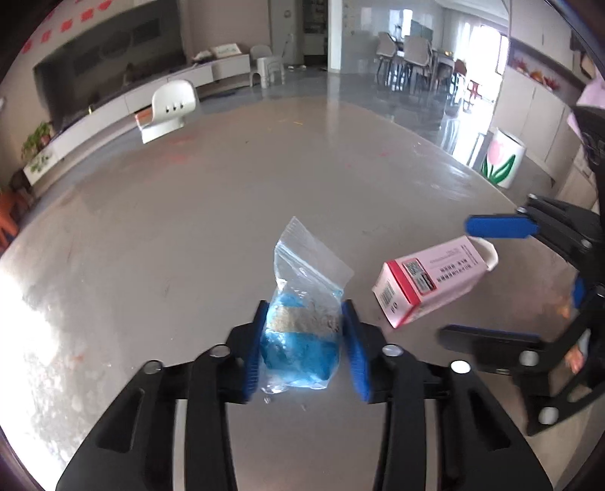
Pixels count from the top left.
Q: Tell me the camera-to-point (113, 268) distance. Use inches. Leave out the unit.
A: 5.5
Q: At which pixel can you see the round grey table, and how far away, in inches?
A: (189, 212), 6.9 in
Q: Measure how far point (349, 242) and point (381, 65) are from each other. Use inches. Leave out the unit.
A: 163.9
